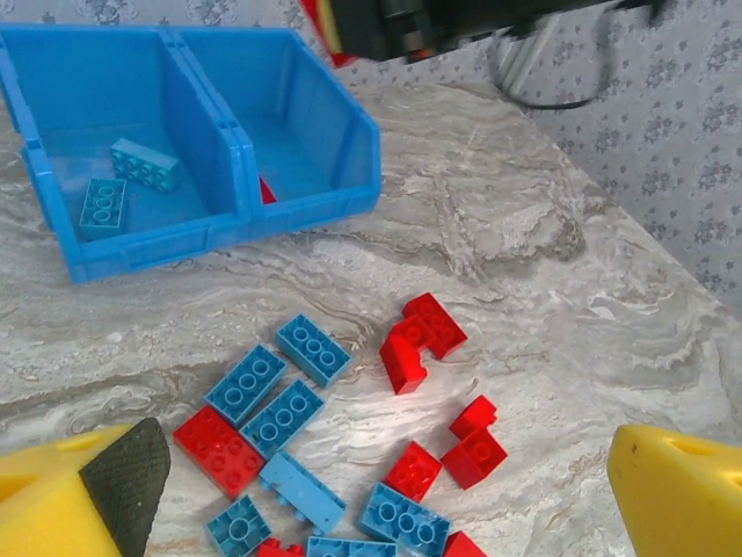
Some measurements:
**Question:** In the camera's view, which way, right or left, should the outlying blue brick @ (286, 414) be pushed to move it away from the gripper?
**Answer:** left

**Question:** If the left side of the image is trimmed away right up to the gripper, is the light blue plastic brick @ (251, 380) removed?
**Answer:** yes

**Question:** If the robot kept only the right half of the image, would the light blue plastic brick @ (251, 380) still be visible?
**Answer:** no

